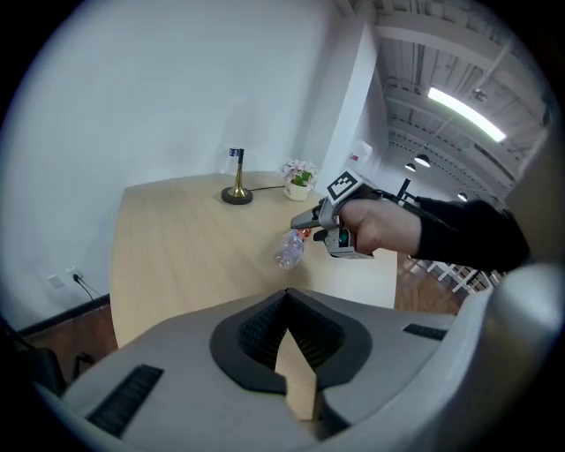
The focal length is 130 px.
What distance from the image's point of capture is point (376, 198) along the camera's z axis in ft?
0.64

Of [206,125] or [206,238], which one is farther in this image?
[206,125]

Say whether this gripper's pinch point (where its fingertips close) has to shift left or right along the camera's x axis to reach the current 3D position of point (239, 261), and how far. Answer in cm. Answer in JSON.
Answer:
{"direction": "left", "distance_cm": 11.0}

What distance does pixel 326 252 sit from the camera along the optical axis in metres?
0.39

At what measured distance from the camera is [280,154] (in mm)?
999

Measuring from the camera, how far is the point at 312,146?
109.3 cm

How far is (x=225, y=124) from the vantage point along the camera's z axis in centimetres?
59.1

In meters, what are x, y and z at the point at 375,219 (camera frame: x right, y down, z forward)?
(0.134, -0.007, 0.173)

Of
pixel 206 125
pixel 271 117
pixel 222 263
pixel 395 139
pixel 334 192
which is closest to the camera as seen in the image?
pixel 334 192

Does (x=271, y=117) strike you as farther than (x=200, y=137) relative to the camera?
Yes

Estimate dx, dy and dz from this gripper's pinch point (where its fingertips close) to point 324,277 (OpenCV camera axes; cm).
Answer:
(9.2, 7.9, 20.2)

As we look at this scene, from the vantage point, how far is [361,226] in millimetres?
189

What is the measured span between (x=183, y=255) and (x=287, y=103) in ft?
3.57

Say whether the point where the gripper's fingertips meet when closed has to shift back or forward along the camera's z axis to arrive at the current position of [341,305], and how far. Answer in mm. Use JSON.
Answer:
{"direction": "back", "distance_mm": 39}

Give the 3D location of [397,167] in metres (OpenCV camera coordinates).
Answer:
(4.324, -2.188, 3.955)

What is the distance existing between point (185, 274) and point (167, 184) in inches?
20.24

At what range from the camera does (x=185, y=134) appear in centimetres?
48.4

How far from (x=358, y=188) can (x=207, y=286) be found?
0.33m

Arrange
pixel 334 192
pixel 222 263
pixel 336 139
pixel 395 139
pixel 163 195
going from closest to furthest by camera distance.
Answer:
pixel 334 192
pixel 222 263
pixel 163 195
pixel 336 139
pixel 395 139

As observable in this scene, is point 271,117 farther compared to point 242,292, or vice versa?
point 271,117

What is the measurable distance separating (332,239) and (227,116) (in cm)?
80.4

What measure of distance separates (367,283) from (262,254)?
301 mm

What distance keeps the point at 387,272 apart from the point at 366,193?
13.88 inches

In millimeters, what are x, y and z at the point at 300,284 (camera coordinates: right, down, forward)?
(36, 135, 282)

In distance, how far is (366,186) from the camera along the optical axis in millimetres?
196

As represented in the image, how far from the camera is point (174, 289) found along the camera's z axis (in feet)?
0.63

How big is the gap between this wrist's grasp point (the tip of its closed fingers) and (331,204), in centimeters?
16.3
